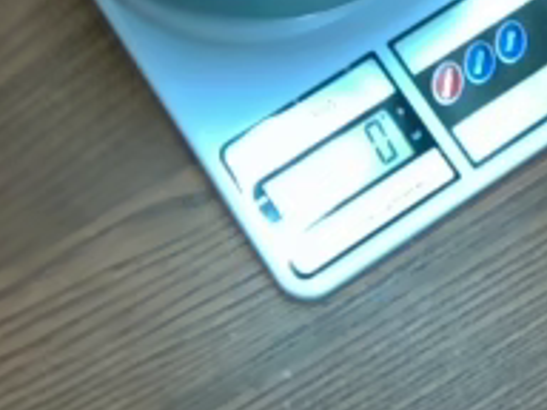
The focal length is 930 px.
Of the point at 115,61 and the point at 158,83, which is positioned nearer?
the point at 158,83

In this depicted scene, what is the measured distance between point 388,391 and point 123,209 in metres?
0.116

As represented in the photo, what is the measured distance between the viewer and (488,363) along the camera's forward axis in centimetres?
32.4

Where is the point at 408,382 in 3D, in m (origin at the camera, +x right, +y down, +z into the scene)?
(0.047, 0.061, 0.324)

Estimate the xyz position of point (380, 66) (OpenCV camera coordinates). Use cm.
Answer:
(3.9, -5.0, 33.0)

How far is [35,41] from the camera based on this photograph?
0.365 meters

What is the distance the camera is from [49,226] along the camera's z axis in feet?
1.136

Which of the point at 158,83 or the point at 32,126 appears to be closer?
the point at 158,83

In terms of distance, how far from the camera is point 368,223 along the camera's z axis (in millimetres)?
323

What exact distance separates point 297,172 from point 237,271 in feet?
0.141

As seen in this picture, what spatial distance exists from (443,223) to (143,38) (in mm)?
128

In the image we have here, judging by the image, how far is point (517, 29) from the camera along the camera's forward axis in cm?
33.2

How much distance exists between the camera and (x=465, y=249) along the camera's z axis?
0.334 m

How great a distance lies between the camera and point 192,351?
1.088 ft

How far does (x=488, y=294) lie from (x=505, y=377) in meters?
0.029

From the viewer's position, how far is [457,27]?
0.332 m

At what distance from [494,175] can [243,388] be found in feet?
0.378

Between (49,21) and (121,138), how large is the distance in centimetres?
5.8

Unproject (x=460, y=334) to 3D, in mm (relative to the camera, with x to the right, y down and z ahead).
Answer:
(66, 45, 327)

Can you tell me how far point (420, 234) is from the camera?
0.336 meters
